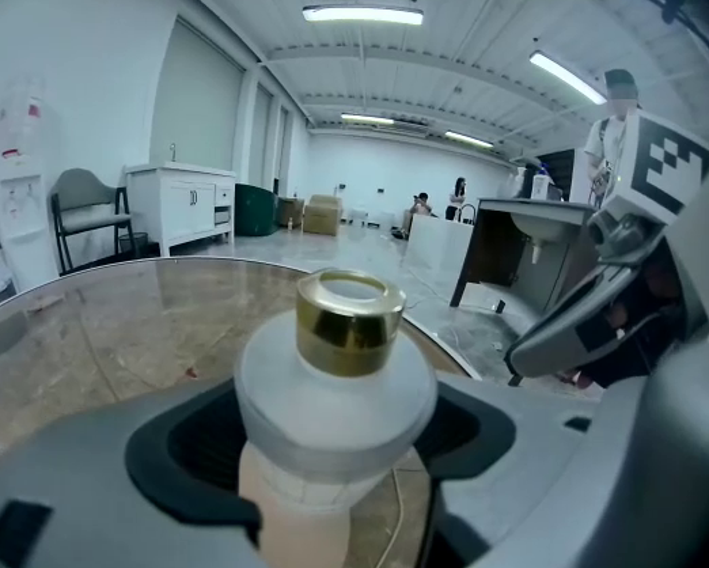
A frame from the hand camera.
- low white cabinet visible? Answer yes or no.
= Yes.
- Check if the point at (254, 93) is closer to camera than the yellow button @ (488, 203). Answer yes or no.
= Can't see any yellow button.
